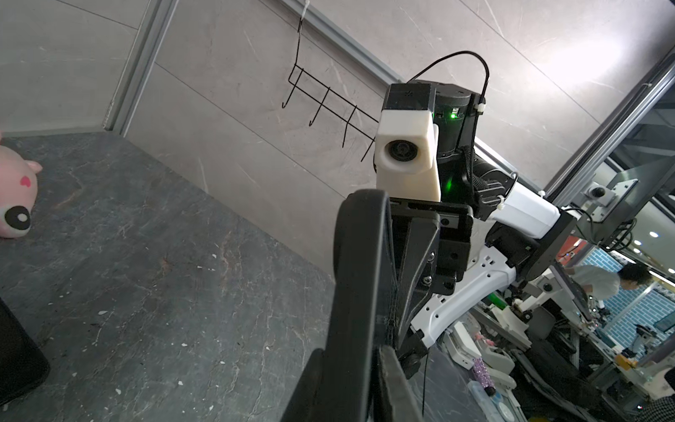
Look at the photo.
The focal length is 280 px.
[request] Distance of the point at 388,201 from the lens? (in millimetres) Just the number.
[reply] 78
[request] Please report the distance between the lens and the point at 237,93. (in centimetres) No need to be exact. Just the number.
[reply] 72
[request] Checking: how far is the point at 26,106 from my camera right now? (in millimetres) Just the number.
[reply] 544
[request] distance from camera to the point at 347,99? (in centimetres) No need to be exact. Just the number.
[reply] 69
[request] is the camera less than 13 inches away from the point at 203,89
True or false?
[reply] False
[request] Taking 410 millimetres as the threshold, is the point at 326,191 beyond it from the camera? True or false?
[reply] True
